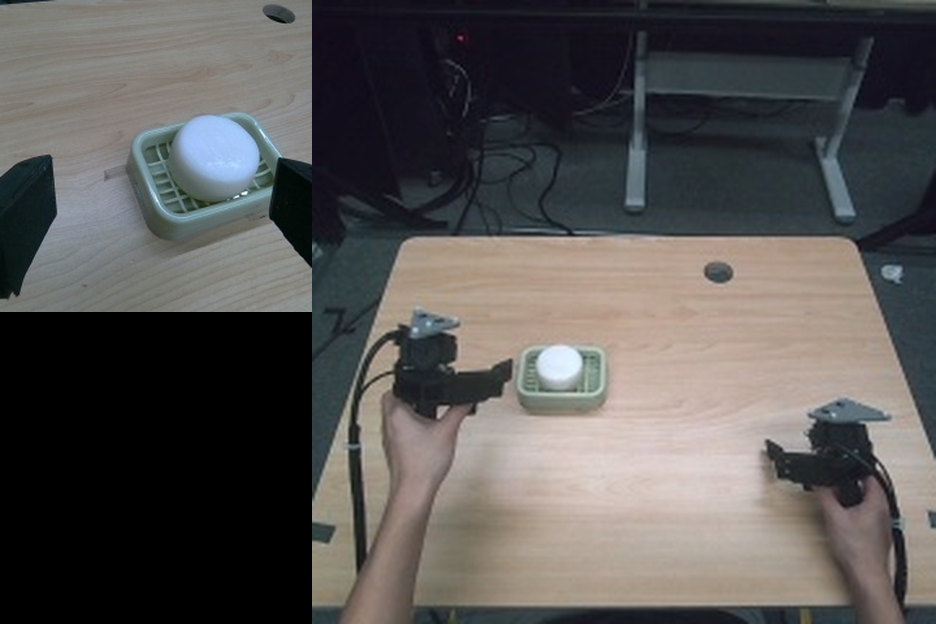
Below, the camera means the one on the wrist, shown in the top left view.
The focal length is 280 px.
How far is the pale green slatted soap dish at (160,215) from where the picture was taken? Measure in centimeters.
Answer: 19.9
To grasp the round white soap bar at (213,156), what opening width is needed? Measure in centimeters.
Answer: 6.3
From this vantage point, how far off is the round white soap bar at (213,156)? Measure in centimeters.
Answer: 20.2
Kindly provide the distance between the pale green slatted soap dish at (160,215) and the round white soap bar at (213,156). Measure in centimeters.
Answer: 5.6
